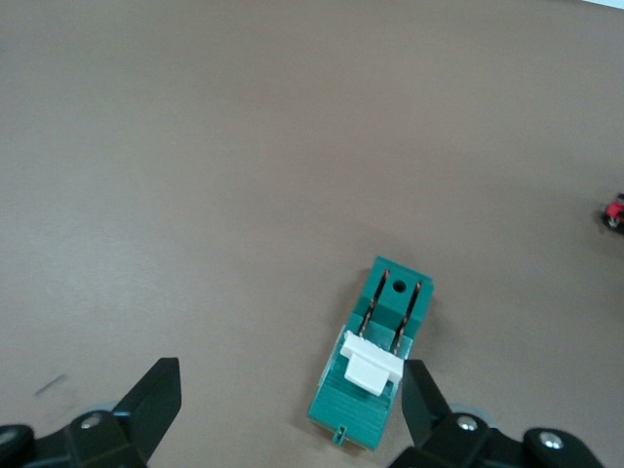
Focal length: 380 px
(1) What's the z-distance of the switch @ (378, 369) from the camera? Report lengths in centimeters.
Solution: Roughly 22 cm.
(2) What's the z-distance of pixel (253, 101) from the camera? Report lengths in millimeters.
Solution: Roughly 390 mm.
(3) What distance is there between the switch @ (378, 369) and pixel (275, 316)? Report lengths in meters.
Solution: Roughly 0.09 m.
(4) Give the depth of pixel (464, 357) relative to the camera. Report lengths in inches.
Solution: Roughly 10 in.
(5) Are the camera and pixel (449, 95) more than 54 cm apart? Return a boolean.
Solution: False
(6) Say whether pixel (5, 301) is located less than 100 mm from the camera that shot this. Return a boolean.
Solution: False
